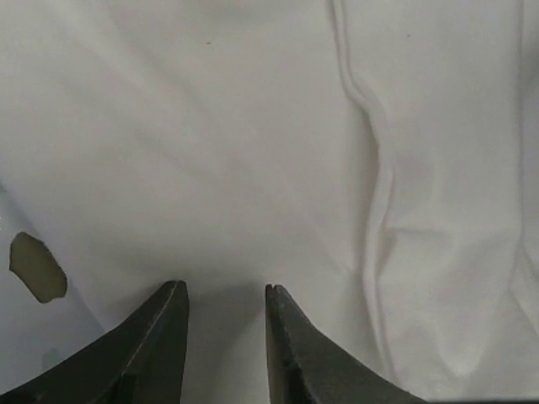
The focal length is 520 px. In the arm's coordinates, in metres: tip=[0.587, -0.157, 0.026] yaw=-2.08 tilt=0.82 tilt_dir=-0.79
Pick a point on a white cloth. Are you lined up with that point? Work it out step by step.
White cloth: at (338, 92)
Spot straight below the gripper: (215, 285)
Error right in the image ~ 0.041 m
Error up in the image ~ 0.060 m
Image right, in the arm's axes = (cos(yaw), sin(yaw)) = (cos(-2.08), sin(-2.08)) = (-0.487, -0.873)
Image up, in the arm's axes = (-sin(yaw), cos(yaw)) = (0.873, -0.487)
Move = error right * image right + error up * image up = 0.041 * (-0.487, -0.873) + 0.060 * (0.873, -0.487) = (0.032, -0.065) m
Goal = tip + move = (0.587, -0.157) + (0.032, -0.065) = (0.619, -0.222) m
Length of the move = sqrt(0.032**2 + (-0.065)**2) = 0.072 m
Lined up (within 0.02 m)? 0.072 >= 0.02, so no
